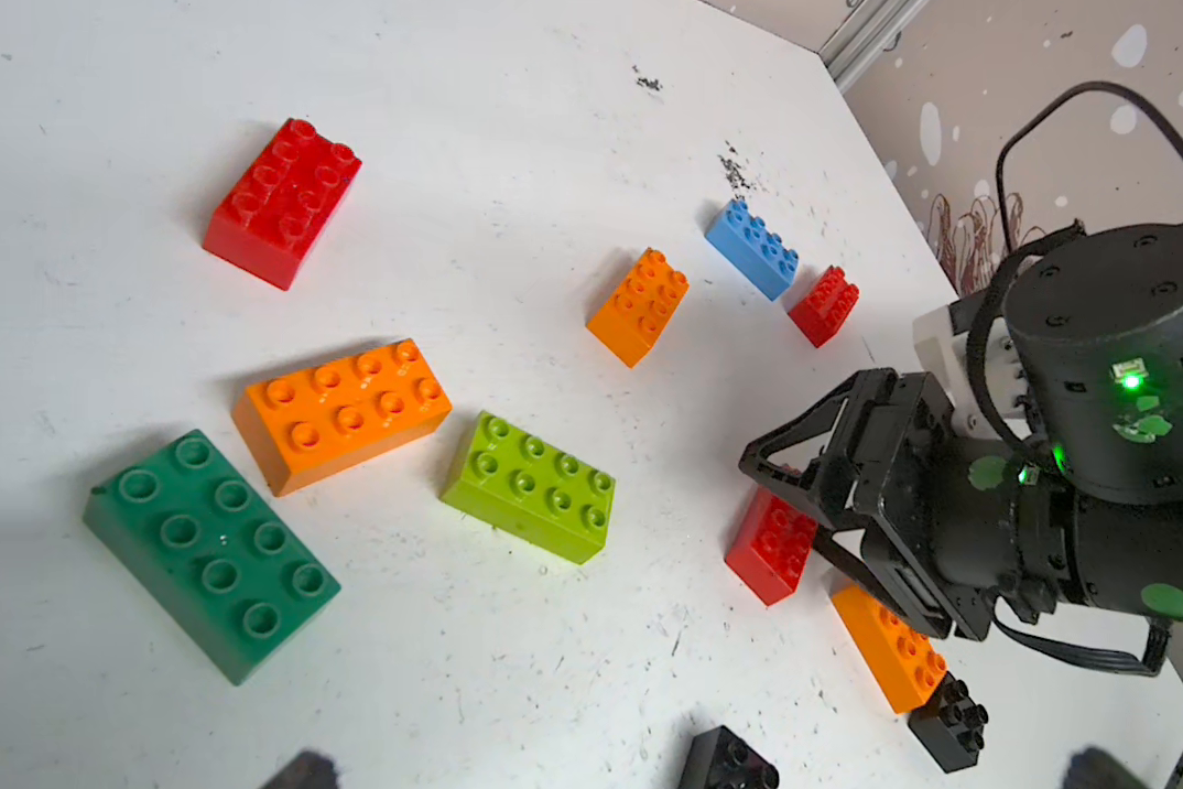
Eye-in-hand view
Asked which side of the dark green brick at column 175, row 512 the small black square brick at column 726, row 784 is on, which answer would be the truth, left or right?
Right

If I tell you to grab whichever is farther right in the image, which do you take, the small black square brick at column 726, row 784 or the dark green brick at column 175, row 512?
The small black square brick

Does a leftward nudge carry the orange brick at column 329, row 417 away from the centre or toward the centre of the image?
Away from the centre

